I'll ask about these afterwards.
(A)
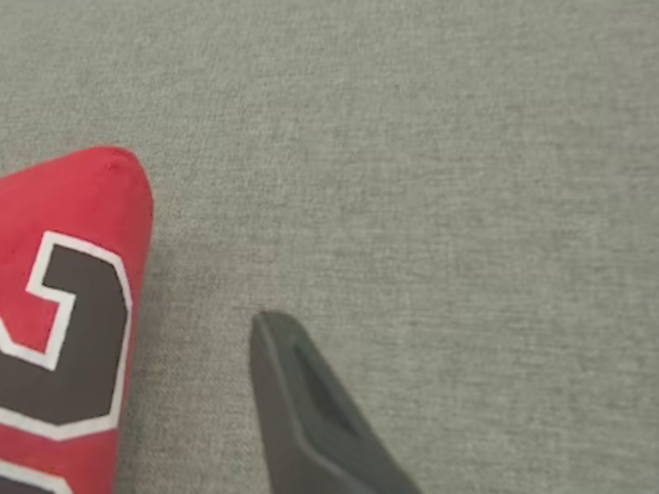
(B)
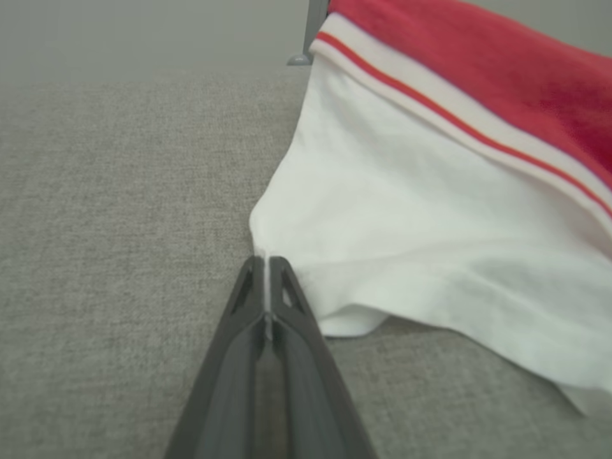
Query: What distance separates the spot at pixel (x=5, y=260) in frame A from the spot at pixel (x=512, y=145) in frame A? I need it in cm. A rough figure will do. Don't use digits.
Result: Thirteen centimetres
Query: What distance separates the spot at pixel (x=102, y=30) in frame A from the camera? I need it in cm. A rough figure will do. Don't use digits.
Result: Twenty-seven centimetres
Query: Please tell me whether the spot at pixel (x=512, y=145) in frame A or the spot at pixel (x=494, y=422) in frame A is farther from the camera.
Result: The spot at pixel (x=512, y=145) in frame A
